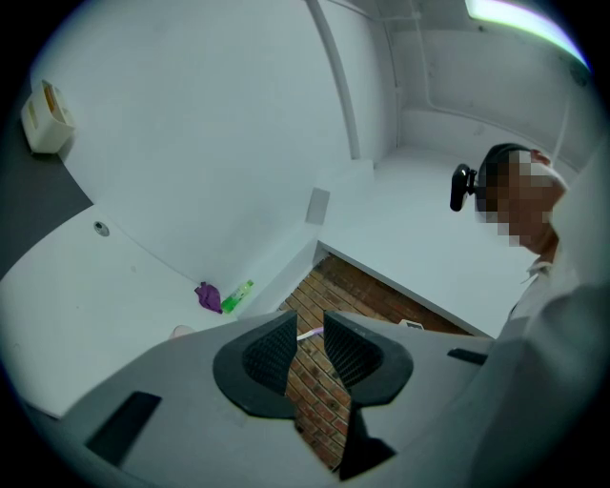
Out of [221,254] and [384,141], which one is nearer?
[221,254]

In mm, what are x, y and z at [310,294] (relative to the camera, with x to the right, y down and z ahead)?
(31, 316, 831)

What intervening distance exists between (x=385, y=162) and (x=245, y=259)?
1.504m

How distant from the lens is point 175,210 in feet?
1.411

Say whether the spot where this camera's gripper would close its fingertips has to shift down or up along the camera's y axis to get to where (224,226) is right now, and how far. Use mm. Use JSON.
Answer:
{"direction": "up", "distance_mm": 126}

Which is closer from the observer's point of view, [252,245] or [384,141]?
[252,245]

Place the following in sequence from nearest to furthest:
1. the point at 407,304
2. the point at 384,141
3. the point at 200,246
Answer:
1. the point at 200,246
2. the point at 407,304
3. the point at 384,141

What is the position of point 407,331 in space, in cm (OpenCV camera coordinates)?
(6.0, 5.2, 6.6)

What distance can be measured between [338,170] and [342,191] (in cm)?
23.0

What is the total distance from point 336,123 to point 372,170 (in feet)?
1.480

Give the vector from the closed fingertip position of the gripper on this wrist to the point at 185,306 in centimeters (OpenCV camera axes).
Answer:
(-43.7, 17.7, 29.3)

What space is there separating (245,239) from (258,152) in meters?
0.422

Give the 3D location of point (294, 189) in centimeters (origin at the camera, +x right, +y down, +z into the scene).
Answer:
(-5.7, -30.3, 78.9)

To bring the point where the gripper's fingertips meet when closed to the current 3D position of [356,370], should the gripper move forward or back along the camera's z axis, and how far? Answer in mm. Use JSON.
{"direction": "back", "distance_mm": 40}

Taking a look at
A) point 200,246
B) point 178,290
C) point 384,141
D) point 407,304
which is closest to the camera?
point 178,290

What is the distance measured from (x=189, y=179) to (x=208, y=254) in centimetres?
33.8

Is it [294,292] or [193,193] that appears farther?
[294,292]

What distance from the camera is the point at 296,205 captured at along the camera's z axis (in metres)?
0.849

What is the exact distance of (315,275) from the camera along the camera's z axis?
90.6cm

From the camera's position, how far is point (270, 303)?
79.6cm

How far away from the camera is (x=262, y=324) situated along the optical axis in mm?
86

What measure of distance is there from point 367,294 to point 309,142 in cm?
90.2

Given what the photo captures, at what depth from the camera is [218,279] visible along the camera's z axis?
0.675 meters

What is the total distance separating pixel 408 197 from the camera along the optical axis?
33.68 inches

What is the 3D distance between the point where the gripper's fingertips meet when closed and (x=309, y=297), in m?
0.763

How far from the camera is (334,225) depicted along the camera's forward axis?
3.018ft

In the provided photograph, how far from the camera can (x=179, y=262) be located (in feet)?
1.659
